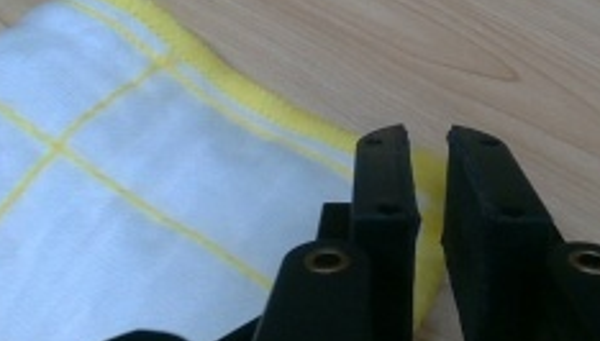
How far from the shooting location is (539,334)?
7.4cm

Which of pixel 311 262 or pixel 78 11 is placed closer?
pixel 311 262

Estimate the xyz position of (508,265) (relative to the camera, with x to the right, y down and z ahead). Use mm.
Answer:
(29, 13, 74)

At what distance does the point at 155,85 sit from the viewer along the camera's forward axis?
15.2 cm

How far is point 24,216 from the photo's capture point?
5.38 inches

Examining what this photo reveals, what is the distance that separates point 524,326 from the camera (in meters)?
0.075

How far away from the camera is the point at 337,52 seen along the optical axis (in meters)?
0.171

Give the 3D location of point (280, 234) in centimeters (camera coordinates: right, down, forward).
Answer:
(-0.4, 1.5, 13.4)

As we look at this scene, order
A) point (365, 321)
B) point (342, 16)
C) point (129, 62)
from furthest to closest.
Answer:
point (342, 16), point (129, 62), point (365, 321)

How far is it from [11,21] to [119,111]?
67 millimetres

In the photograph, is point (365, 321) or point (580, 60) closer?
point (365, 321)

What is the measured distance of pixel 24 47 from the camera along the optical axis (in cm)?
15.2

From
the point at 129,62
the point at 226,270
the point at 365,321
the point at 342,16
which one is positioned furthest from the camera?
the point at 342,16

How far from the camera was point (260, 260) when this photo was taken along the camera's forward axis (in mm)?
131

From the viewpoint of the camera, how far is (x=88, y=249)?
0.133m

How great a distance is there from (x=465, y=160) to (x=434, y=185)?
4.4 centimetres

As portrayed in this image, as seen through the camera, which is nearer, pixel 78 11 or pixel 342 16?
pixel 78 11

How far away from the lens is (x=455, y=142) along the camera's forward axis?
3.90 inches

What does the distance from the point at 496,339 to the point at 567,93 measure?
10.8cm

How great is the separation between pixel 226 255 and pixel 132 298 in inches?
0.87

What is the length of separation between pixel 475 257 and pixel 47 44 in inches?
4.92

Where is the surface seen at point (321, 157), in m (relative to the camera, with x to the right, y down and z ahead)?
(0.006, -0.003, 0.147)

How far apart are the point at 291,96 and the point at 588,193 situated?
0.288 ft
